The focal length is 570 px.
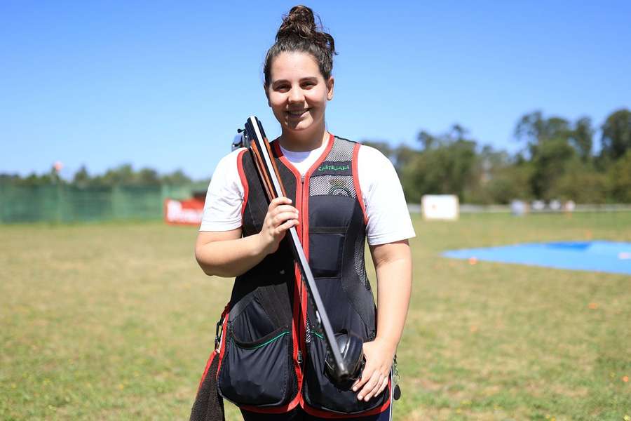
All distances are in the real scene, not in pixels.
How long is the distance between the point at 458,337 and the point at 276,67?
5559 millimetres

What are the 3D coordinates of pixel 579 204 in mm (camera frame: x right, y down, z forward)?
(28880, -652, 62594)

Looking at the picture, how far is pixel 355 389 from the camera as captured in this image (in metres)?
1.71

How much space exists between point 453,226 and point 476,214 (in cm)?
2019

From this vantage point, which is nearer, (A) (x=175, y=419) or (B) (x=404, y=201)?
(B) (x=404, y=201)

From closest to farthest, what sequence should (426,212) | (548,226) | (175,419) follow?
(175,419)
(548,226)
(426,212)

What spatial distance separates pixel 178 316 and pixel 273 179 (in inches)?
265

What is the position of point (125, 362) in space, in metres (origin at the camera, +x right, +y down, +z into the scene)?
(-1.94, 1.56, 5.87)

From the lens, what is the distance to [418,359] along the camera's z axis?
230 inches

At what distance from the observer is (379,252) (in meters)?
1.88

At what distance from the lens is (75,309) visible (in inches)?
338

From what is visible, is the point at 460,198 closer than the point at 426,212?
No

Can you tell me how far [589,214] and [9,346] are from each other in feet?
148

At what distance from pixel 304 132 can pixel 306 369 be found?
2.50 feet

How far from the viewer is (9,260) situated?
14.5m

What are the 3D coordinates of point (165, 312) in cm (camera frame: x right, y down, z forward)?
(-219, 149, 834)

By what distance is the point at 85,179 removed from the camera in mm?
52344

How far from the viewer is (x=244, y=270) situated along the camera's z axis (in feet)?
5.99

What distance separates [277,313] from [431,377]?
3.83 m

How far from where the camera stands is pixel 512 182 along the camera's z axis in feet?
247

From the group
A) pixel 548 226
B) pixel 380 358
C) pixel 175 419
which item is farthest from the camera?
pixel 548 226

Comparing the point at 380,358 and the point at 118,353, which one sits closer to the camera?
the point at 380,358

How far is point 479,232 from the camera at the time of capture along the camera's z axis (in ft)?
79.9
